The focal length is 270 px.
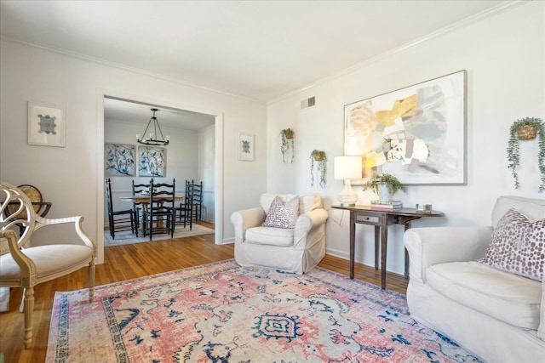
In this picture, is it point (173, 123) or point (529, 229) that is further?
point (173, 123)

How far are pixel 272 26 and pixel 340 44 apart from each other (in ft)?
2.53

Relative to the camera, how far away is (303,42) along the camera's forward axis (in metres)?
2.78

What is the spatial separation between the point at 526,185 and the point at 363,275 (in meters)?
1.59

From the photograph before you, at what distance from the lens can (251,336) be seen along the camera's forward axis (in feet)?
5.52

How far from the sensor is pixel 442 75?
2537 millimetres

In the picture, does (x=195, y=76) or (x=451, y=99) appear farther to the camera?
(x=195, y=76)

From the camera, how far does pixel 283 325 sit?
1.81 meters

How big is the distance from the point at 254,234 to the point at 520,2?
3.08 meters

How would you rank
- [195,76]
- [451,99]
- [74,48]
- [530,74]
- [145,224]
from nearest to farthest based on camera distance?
[530,74], [451,99], [74,48], [195,76], [145,224]

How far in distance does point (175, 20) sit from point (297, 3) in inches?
43.5

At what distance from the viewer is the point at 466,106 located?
238cm

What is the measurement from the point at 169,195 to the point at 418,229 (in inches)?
180

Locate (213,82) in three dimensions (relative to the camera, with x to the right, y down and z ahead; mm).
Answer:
(-865, -1443, 3889)

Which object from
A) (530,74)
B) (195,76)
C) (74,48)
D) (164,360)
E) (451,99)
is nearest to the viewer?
(164,360)

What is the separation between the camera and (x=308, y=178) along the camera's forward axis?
3.96 metres

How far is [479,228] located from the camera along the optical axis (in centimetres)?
197

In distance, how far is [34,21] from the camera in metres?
2.43

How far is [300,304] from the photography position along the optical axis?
2.12 m

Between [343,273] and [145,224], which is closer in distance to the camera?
[343,273]

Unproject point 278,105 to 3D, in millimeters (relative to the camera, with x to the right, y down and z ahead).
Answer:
(94, -1291, 4535)

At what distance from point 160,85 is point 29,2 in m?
1.53

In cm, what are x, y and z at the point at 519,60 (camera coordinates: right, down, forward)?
(196, -96, 211)
